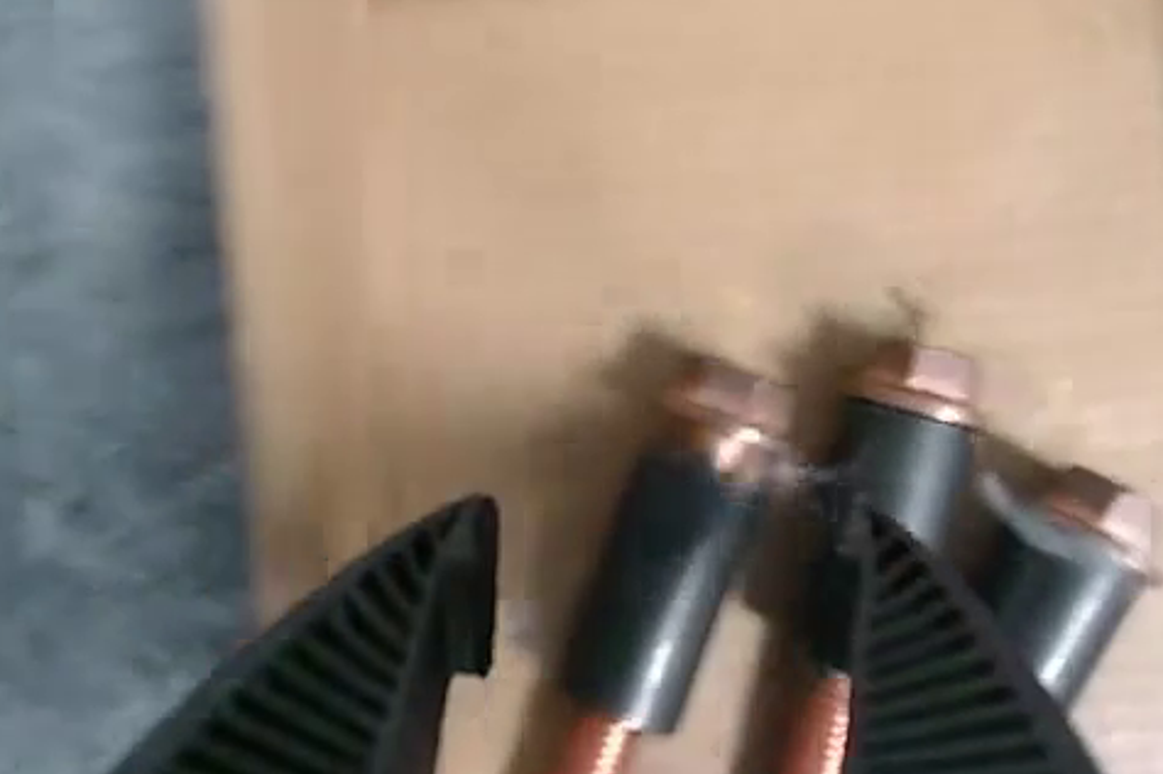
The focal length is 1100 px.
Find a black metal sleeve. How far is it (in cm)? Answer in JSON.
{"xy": [686, 522], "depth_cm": 14.3}
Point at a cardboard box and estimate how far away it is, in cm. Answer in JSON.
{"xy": [598, 69], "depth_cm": 16.5}
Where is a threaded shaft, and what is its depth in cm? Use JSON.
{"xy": [598, 743], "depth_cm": 14.7}
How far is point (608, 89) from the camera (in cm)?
16.4
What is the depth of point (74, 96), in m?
0.168
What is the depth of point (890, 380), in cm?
14.4
